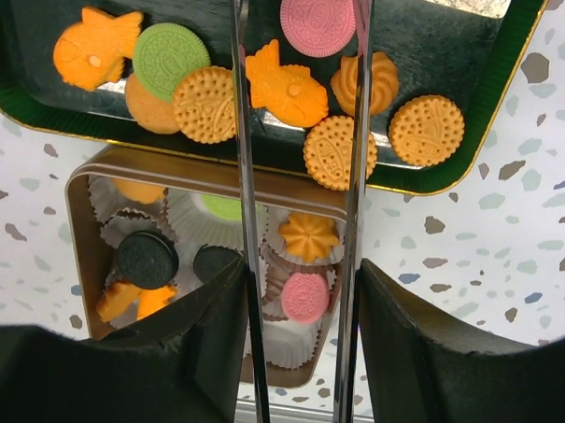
**which way sideways does the green cookie at column 169, row 50 need to go in the picture to line up with the gripper?**
Right.

**Based on the image, should the gripper go right or left to line up with the dark green tray at column 453, row 48?**
Right.

**Moving the gripper 30 centimeters ahead, are its fingertips left short of the green cookie at column 169, row 50? (Y/N)**
N.

**To reach the green cookie at column 169, row 50, which way would the pink cookie at column 305, row 293 need to slide across the image, right or left?**
Left.

**To bring the green cookie at column 169, row 50 over to the pink cookie at column 305, row 293, does the robot need to move it down or up in the image?**
Down.

**Compared to the pink cookie at column 305, row 293, which way vertically is the dark green tray at column 453, row 48 in the image, down or up?**
Up.

